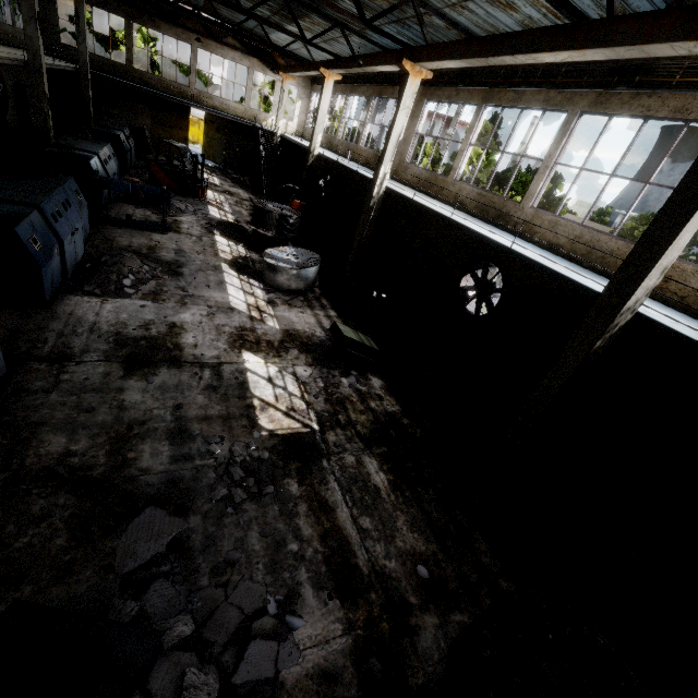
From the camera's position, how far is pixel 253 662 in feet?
12.8

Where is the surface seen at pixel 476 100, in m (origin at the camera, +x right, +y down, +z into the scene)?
(4.77, -9.31, 13.09)

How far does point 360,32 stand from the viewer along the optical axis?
1681 cm

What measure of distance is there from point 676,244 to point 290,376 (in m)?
7.53

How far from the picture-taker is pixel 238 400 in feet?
23.7

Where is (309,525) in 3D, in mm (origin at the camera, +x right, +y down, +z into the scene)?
(-619, 2738, 5426)

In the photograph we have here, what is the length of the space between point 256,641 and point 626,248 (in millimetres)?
10841

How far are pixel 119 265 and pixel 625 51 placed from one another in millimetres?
12343

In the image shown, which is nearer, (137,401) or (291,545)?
(291,545)

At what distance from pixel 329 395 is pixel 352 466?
2.04 m

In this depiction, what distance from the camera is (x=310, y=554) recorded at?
505 cm

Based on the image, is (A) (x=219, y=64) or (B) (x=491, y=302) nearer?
(B) (x=491, y=302)

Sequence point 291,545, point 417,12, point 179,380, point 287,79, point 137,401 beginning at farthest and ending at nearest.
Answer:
1. point 287,79
2. point 417,12
3. point 179,380
4. point 137,401
5. point 291,545

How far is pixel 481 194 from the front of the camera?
12.7m

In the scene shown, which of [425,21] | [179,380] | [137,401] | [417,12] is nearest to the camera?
[137,401]

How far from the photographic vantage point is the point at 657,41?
5645 millimetres

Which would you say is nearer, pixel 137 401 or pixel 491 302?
pixel 137 401

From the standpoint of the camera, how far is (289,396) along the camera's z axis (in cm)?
782

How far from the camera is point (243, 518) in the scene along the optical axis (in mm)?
5215

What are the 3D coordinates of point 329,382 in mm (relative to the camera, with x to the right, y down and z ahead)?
(-476, 829, 8695)

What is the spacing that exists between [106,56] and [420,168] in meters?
27.8

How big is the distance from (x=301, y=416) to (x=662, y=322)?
6.81 metres

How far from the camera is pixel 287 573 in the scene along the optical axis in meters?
4.76
